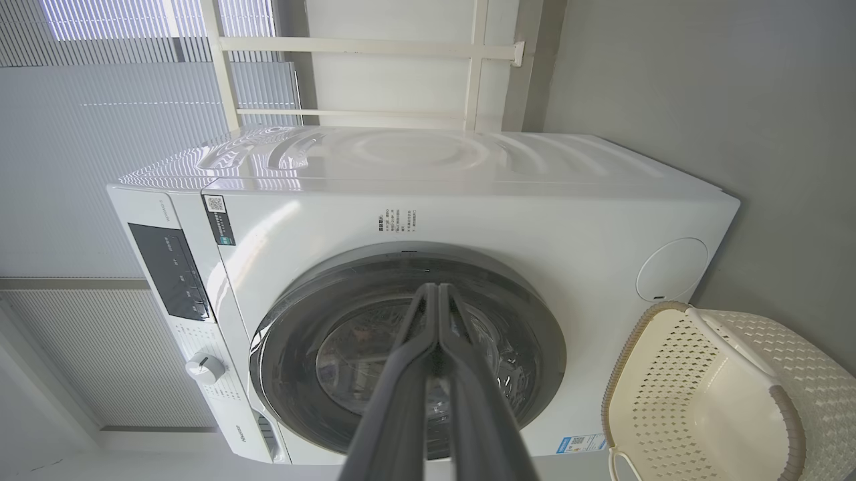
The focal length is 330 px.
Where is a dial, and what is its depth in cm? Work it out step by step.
Location: (203, 367)
Edges: (193, 356), (217, 380)
Size in pixels = sqrt((217 - 193)**2 + (380 - 356)**2) = 34 px
Real size ~ 5.2 cm
Distance = focal length * real size / size in pixels = 330 * 5.2 / 34 = 50.5 cm
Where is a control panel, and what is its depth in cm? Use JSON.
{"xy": [168, 270], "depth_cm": 41.2}
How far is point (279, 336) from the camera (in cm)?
41.4
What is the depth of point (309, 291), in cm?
38.1
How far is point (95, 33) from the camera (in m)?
0.892
